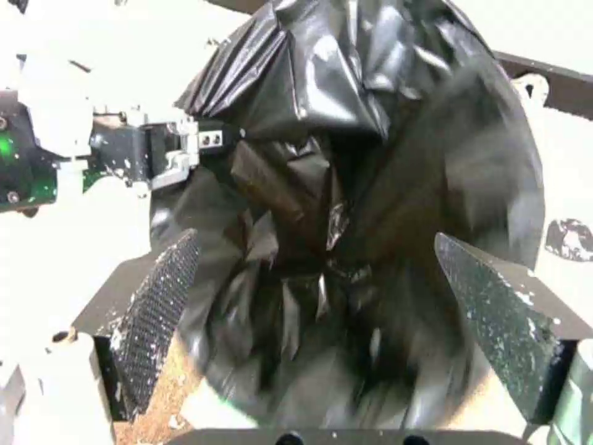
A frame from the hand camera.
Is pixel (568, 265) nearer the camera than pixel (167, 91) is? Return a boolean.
true
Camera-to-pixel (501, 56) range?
around 18.7 inches
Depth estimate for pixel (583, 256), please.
around 15.8 inches
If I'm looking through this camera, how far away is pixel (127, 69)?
around 29.1 inches
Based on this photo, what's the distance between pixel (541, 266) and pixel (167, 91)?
around 29.3 inches
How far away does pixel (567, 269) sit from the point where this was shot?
around 15.8 inches
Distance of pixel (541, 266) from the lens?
around 16.1 inches
